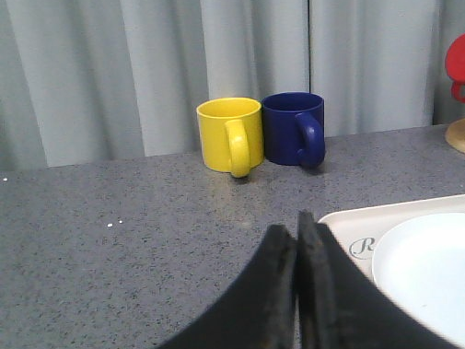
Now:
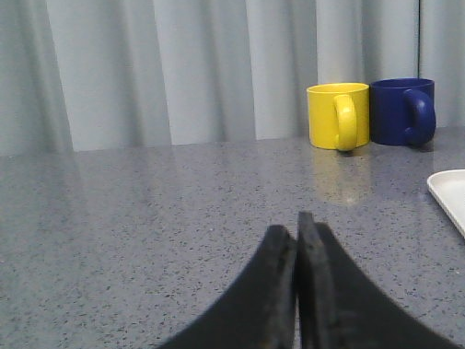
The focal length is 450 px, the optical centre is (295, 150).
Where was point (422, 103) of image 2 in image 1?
[312, 130]
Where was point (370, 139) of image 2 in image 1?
[264, 157]
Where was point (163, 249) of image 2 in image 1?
[41, 345]
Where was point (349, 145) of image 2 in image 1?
[242, 173]
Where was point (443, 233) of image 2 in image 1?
hidden
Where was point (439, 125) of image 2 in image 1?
[330, 136]
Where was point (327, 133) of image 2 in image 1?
[220, 157]
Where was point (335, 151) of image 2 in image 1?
[229, 175]
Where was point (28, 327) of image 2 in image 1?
out of view
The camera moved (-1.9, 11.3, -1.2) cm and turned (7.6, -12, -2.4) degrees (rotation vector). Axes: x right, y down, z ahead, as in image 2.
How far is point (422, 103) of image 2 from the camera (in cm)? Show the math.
Same point in image 1: (312, 130)
Lens distortion: small
Corrected for the turn = (312, 130) rotated by (-7.6, 12, 2.4) degrees = (408, 193)
Parallax in y = 193 - 103 = 90 px
Pixels from centre = 193 - 150 = 43 px
Depth = (focal length × move down - pixels from centre × move ahead) / parallax = (450 × 11.3 - 43 × (-1.2)) / 90 = (5085 - (-51.6)) / 90 = 5136.6 / 90 = 57.1 cm
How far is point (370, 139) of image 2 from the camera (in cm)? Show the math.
Same point in image 1: (264, 157)
Lens distortion: small
Corrected for the turn = (264, 157) rotated by (-7.6, 12, 2.4) degrees = (357, 218)
Parallax in y = 218 - 139 = 79 px
Pixels from centre = 218 - 150 = 68 px
Depth = (focal length × move down - pixels from centre × move ahead) / parallax = (450 × 11.3 - 68 × (-1.2)) / 79 = (5085 - (-81.6)) / 79 = 5166.6 / 79 = 65.4 cm
